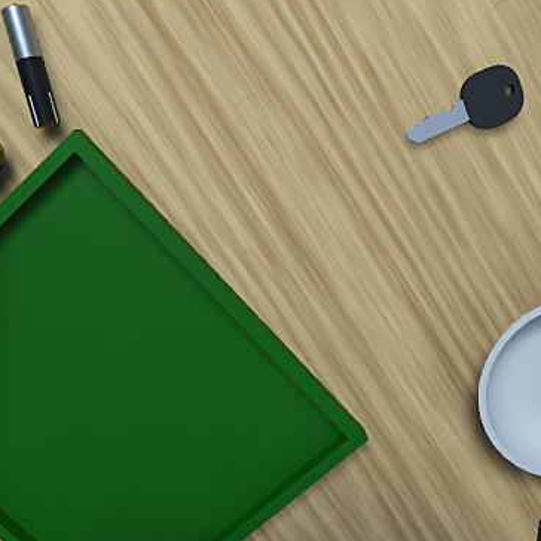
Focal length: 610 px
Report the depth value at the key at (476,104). ~9.6 inches
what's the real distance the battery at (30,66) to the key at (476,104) ~6.8 inches
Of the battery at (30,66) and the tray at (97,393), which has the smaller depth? The battery
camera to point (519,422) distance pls ~10.6 inches
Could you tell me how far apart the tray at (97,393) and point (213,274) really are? ~3.0 inches
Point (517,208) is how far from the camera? ~10.1 inches
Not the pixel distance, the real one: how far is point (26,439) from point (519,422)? ~8.6 inches
